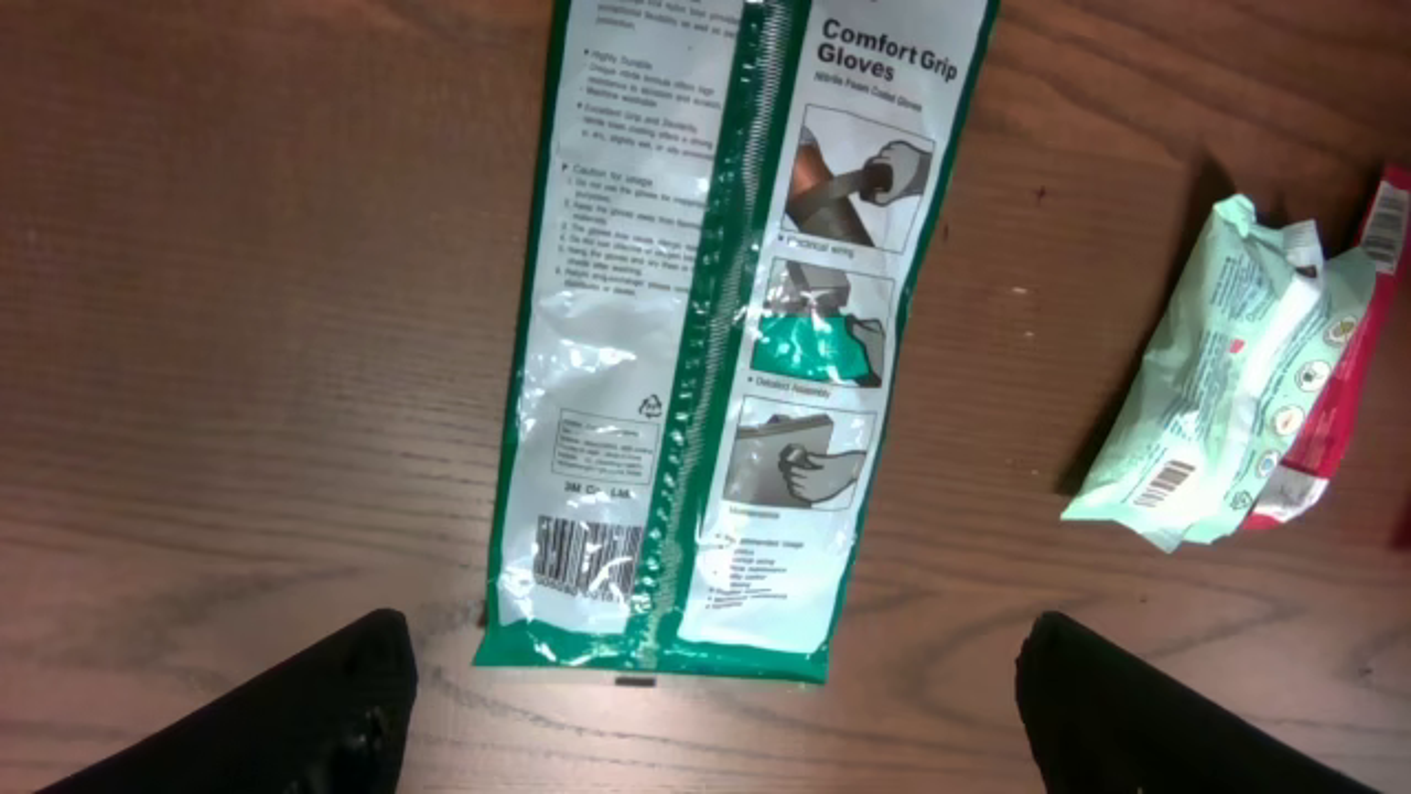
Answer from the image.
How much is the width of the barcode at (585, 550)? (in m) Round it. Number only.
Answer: 0.04
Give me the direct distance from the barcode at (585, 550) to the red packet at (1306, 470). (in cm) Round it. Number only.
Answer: 29
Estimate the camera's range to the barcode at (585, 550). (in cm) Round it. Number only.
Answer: 25
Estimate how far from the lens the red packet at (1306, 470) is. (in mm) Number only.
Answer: 289
